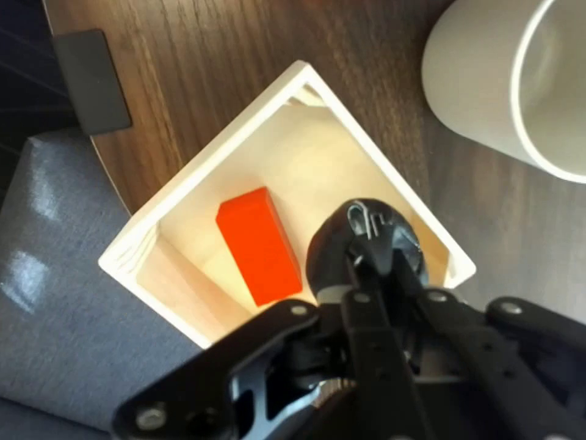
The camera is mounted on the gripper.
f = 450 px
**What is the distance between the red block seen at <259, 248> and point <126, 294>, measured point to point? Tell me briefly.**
My estimate is 723 mm.

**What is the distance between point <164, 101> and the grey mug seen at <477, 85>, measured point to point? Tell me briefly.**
My estimate is 155 mm.

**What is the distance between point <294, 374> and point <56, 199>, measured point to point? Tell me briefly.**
My estimate is 839 mm.

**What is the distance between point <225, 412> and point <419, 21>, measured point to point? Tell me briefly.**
My estimate is 217 mm.

